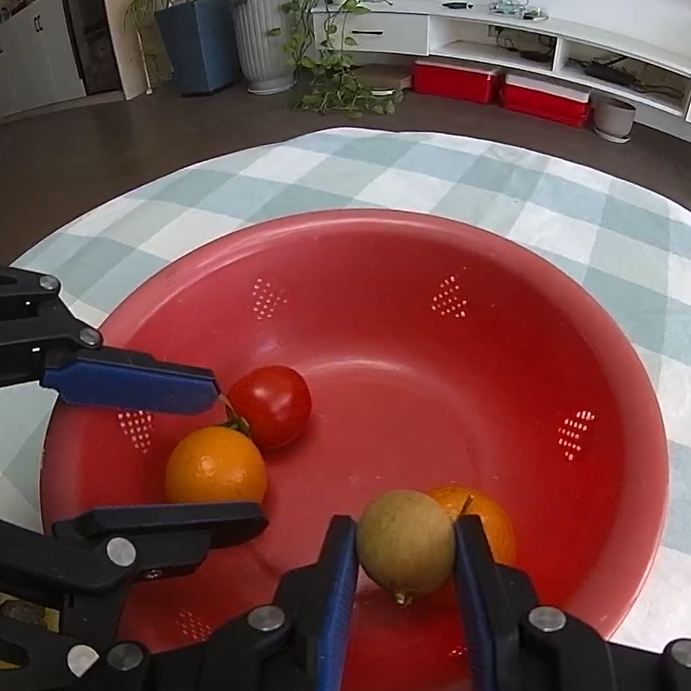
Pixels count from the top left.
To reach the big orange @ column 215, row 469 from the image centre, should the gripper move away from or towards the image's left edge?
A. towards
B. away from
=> A
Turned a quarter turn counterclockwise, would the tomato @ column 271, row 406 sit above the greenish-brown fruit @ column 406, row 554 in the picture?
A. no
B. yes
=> A
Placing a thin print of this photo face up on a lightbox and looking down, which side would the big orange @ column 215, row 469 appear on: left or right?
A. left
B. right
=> A
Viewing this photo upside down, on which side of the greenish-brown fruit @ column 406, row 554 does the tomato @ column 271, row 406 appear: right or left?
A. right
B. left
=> A
